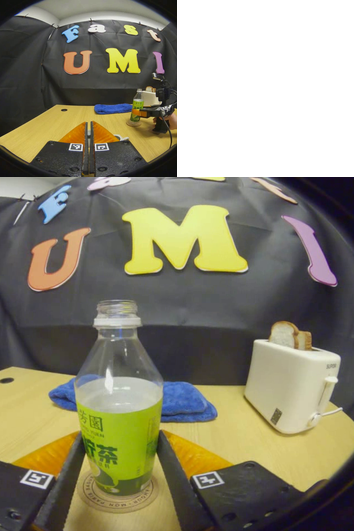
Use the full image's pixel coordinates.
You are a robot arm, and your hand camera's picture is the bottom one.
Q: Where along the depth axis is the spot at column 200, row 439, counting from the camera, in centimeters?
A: Somewhere near 26.5 centimeters.
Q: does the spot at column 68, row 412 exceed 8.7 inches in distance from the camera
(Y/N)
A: Y
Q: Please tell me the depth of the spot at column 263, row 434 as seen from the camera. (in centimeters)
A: The camera is 27.0 centimeters from the spot at column 263, row 434.
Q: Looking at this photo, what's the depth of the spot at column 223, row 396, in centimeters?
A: Looks like 44.0 centimeters.
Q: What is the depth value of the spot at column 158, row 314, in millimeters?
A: That's 454 millimeters.
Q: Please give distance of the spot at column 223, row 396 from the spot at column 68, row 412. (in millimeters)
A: Best guess: 368 millimeters.
